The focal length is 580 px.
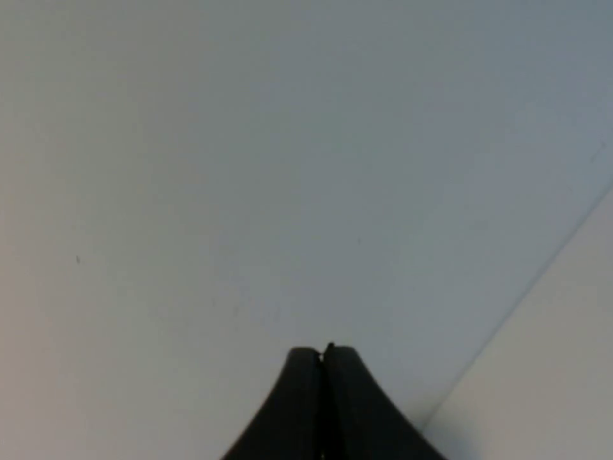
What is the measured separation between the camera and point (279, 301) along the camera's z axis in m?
0.559

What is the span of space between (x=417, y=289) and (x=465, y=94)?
186 millimetres

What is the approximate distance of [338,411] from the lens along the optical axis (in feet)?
0.296

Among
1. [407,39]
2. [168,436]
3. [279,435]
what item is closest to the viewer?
[279,435]

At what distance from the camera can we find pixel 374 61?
0.497m

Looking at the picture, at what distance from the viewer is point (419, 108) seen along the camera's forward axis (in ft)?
1.674

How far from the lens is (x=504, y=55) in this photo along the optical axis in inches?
19.66

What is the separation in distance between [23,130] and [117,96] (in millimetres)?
89

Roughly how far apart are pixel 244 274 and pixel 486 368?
26.3 cm

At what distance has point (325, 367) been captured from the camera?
104mm

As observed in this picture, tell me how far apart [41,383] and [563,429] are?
1.581 ft

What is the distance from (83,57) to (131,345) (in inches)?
10.68

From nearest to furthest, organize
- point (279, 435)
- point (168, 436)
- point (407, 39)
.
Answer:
point (279, 435)
point (407, 39)
point (168, 436)

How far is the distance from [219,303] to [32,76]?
0.850ft

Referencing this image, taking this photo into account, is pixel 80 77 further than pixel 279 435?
Yes

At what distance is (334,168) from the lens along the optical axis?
52.5 centimetres

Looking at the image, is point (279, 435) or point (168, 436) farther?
point (168, 436)

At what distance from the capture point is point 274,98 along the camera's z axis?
1.664 ft

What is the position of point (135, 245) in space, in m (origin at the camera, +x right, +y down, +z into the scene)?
(-0.160, 0.015, 0.543)

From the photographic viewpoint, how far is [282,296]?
21.97 inches

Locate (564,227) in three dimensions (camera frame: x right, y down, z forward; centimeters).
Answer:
(24.2, -0.2, 54.8)

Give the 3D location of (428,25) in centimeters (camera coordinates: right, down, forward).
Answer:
(10.2, -17.0, 48.9)

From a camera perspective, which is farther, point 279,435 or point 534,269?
point 534,269
